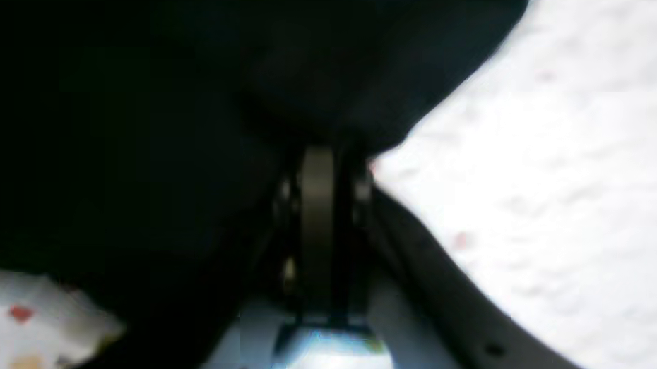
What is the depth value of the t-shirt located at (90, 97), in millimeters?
Its depth is about 162 millimeters.
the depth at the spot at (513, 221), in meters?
Roughly 0.206 meters from the viewpoint.
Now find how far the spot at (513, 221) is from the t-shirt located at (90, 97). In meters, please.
That's roughly 0.209 meters.
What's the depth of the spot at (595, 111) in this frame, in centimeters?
Depth: 21.5 centimeters.
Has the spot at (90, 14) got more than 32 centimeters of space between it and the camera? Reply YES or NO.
NO
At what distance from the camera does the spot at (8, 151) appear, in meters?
I'd say 0.157 meters.
